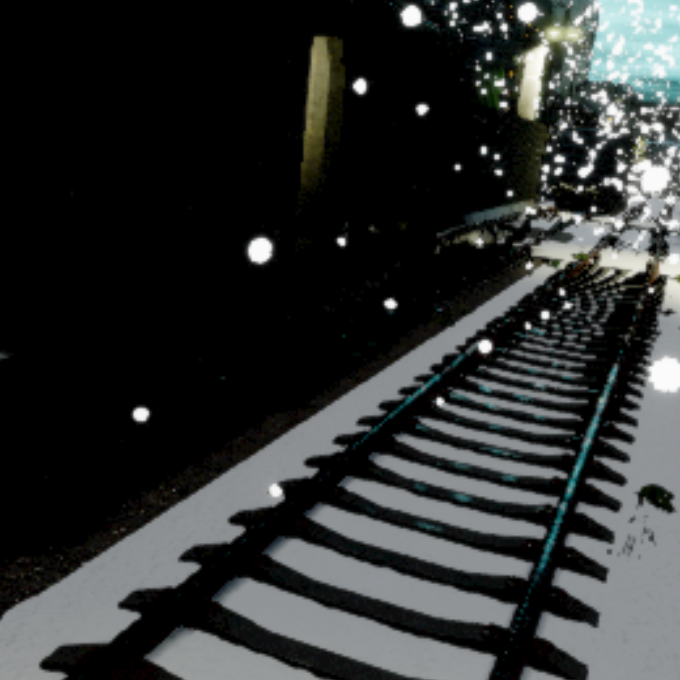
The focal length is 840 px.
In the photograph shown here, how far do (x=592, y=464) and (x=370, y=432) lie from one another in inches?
95.2

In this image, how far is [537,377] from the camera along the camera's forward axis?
12.7 m

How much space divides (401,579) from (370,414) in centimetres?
398

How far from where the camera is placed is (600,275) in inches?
974

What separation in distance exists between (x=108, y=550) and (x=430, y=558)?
259 cm

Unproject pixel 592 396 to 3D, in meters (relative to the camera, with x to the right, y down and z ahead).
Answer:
(3.53, 0.81, 11.72)

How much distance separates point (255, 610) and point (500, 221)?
1845 centimetres

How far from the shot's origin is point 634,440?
1017 cm

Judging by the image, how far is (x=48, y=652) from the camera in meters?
5.08

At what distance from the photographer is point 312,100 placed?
16325mm

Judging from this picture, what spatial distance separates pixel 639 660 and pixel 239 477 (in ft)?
13.2

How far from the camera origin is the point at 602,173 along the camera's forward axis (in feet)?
164

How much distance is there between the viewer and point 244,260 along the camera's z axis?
8832 mm

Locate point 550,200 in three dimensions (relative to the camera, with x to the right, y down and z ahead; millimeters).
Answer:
(16130, -10540, 65143)

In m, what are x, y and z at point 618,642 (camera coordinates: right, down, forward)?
(1.98, 2.15, 5.82)

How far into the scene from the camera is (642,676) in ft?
18.1

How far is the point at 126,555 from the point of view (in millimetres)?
6443
